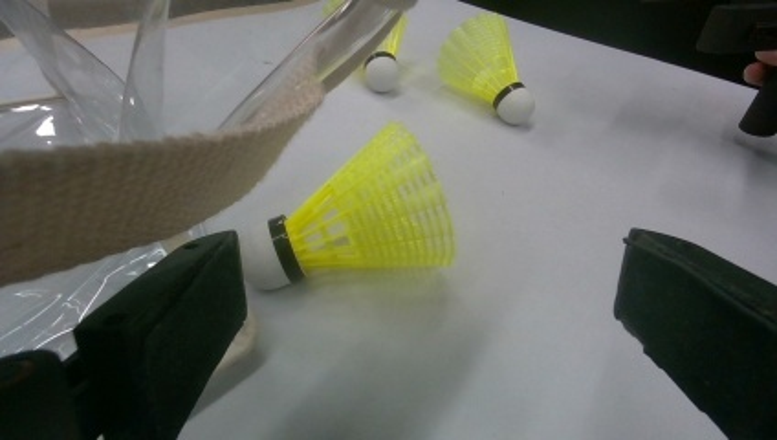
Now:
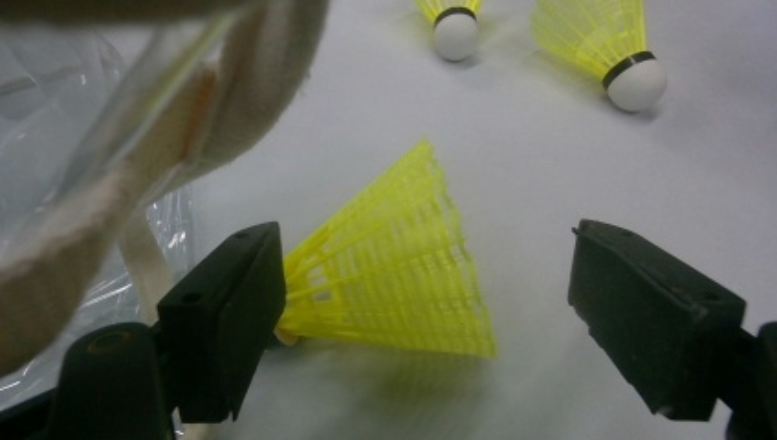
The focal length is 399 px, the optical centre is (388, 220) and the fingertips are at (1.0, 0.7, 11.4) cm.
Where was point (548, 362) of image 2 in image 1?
[489, 275]
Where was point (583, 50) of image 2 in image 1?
[477, 82]
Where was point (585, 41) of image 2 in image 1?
[477, 76]
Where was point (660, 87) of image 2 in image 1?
[531, 106]
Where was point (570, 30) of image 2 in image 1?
[467, 68]
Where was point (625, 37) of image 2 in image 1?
[504, 73]
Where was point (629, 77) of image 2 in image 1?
[510, 100]
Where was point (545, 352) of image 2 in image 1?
[486, 270]
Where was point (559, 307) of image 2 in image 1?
[491, 243]
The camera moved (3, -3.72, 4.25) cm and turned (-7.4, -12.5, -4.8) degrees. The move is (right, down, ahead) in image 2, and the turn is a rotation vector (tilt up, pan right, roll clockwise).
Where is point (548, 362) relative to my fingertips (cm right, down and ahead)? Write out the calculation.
Same point in image 1: (489, 275)
Lens distortion: small
Without the rotation = (489, 275) rotated by (7.4, 12.5, 4.8) degrees = (584, 238)
Shift in y = 238 - 362 = -124 px
Pixels from centre = 238 - 220 = 18 px
Depth = (focal length × move down - pixels from centre × move ahead) / shift = (399 × (-3.72) - 18 × 4.25) / (-124) = (-1484.28 - 76.5) / (-124) = -1560.78 / (-124) = 12.6 cm
Right of the camera = (x - centre x) × depth / focal length = (548 - 388) × 12.6 / 399 = 5.1 cm
Down from the camera = (y - centre y) × depth / focal length = (362 - 220) × 12.6 / 399 = 4.5 cm
From the fingertips = (right, down, depth) - fingertips = (5.1, 4.5, 12.6) - (1.0, 0.7, 11.4) = (4.1, 3.8, 1.2) cm
Would the fingertips close on that exact spot? no
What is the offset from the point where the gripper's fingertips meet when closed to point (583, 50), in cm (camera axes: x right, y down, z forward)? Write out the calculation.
Same point in image 1: (477, 82)
Lens distortion: small
Without the rotation = (477, 82) rotated by (7.4, 12.5, 4.8) degrees = (599, 20)
Shift in y = 20 - 50 = -30 px
Pixels from centre = 20 - 220 = -200 px
Depth = (focal length × move down - pixels from centre × move ahead) / shift = (399 × (-3.72) - (-200) × 4.25) / (-30) = (-1484.28 - (-850)) / (-30) = -634.28 / (-30) = 21.1 cm
Right of the camera = (x - centre x) × depth / focal length = (583 - 388) × 21.1 / 399 = 10.3 cm
Down from the camera = (y - centre y) × depth / focal length = (50 - 220) × 21.1 / 399 = -9.0 cm
From the fingertips = (right, down, depth) - fingertips = (10.3, -9.0, 21.1) - (1.0, 0.7, 11.4) = (9.3, -9.7, 9.7) cm
Would the fingertips close on that exact spot? no
